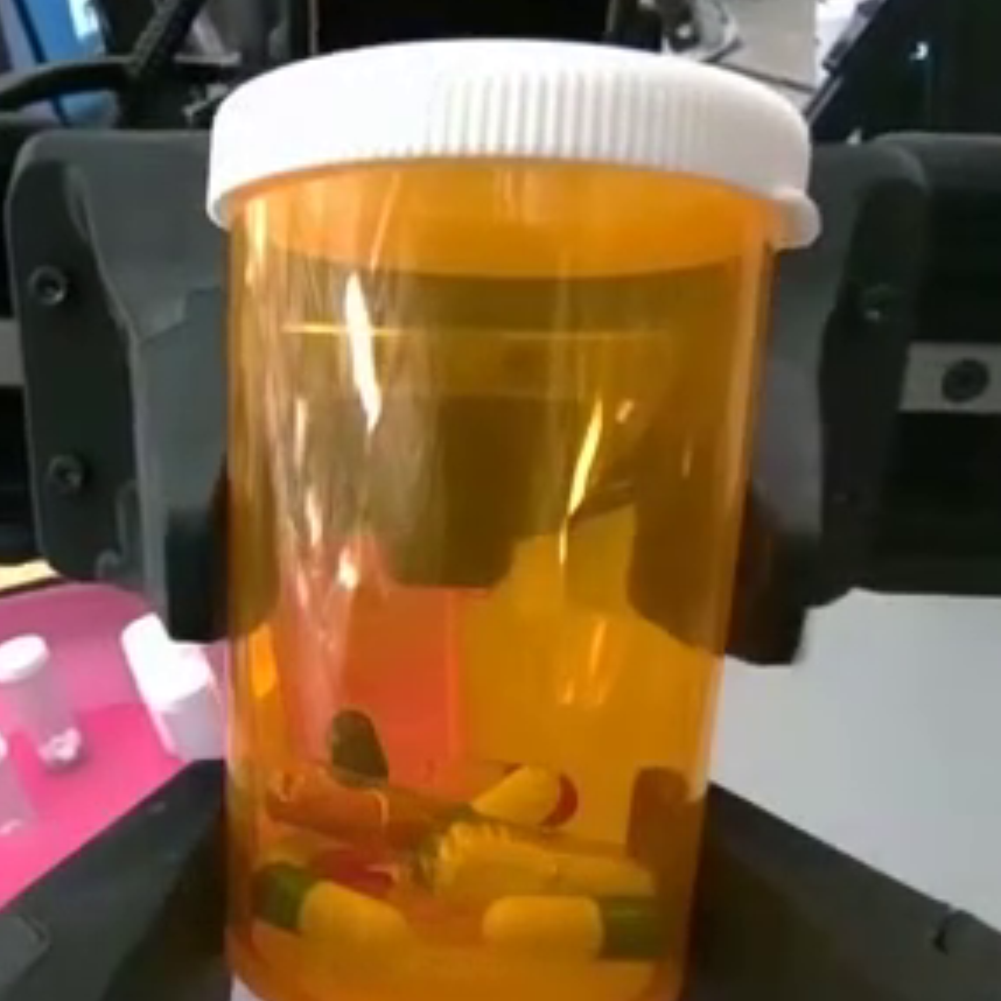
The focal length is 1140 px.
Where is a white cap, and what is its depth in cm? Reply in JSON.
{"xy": [428, 99], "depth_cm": 7.3}
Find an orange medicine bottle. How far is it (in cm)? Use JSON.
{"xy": [509, 208], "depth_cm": 7.3}
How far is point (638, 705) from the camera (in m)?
0.083
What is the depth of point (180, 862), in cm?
8.3
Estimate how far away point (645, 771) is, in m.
0.084
